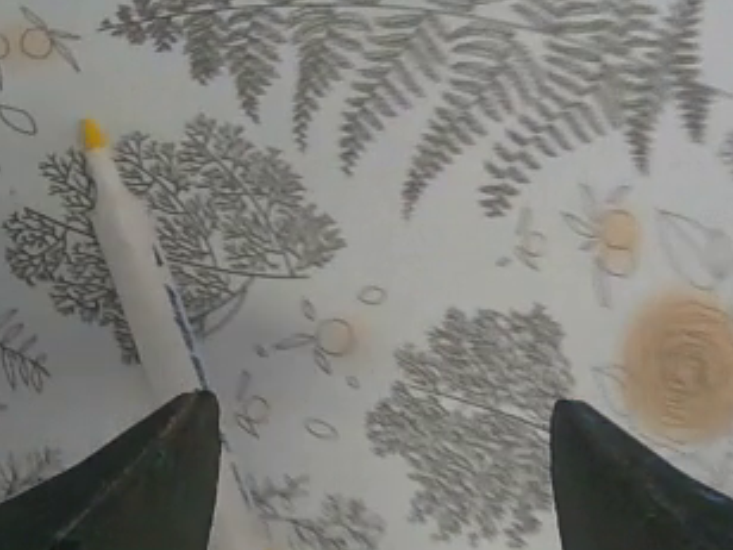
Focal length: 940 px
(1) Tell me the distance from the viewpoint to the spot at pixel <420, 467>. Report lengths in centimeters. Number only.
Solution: 23.4
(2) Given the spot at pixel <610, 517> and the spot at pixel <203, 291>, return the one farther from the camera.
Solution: spot at pixel <203, 291>
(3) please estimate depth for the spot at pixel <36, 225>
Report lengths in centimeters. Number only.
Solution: 21.3
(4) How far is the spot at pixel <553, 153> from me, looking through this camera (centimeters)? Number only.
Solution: 24.3
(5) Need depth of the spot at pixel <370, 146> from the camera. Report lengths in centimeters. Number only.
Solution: 23.1
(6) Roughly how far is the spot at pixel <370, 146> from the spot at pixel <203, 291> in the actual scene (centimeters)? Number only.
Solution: 5.4
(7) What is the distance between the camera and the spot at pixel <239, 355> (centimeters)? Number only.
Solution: 22.3
